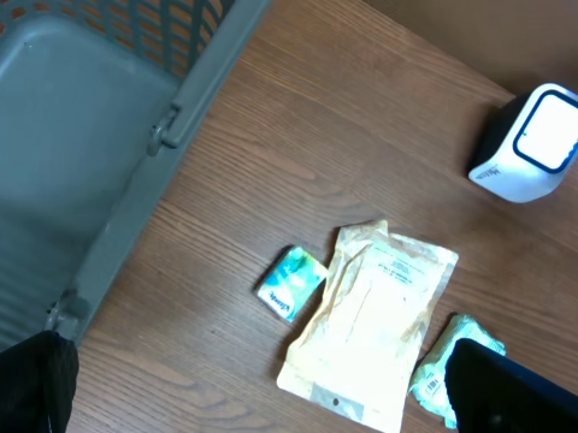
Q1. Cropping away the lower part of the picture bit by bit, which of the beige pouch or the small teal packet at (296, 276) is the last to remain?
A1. the small teal packet

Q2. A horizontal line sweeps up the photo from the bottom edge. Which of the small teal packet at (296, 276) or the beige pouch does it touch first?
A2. the beige pouch

